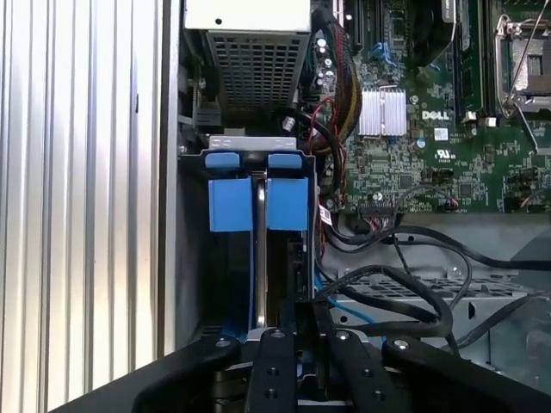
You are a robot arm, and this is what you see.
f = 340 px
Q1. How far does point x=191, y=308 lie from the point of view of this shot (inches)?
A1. 8.3 in.

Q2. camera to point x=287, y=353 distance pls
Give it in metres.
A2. Roughly 0.091 m from the viewpoint.

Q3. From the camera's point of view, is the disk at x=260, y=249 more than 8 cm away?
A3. yes

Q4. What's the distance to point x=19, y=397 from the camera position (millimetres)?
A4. Maybe 306 mm.

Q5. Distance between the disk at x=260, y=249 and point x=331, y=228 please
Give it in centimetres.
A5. That's roughly 14.6 cm.

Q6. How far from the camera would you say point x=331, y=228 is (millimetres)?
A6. Estimated at 308 mm.

